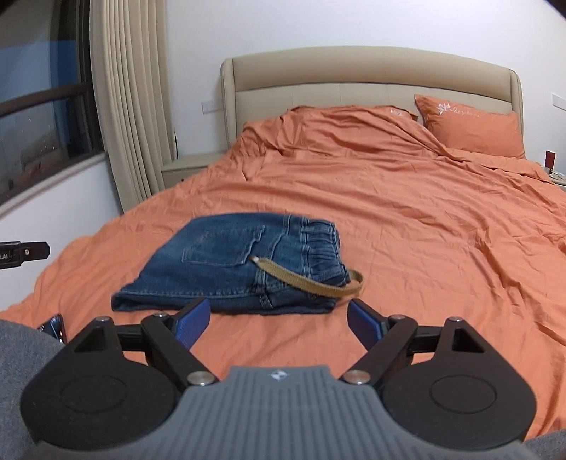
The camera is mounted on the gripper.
(1) Estimate how far the surface at (216, 168) lies from the surface at (221, 109) in the physical scene. Measure in millimetres. Use a full sentence.
Solution: Between the surface at (221, 109) and the surface at (216, 168), the distance is 804 mm.
(2) Estimate the camera's range to the surface at (118, 57). Measure in millimetres. Use a full sentence.
Solution: In camera coordinates, the surface at (118, 57) has a depth of 912 mm.
(3) Tell me how far it is between the surface at (442, 284) and the surface at (118, 57). Measure in millimetres. Use a full sentence.
Solution: The surface at (442, 284) and the surface at (118, 57) sit about 1602 mm from each other.
(4) How far is the surface at (211, 255) from the surface at (191, 218)? Measure in millimetres. Use a full sentence.
Solution: From the surface at (211, 255) to the surface at (191, 218) it is 213 mm.
(5) Let me know the depth of the surface at (191, 218). Measure in millimetres. Use a full sentence.
Solution: Seen from the camera, the surface at (191, 218) lies at a depth of 578 mm.
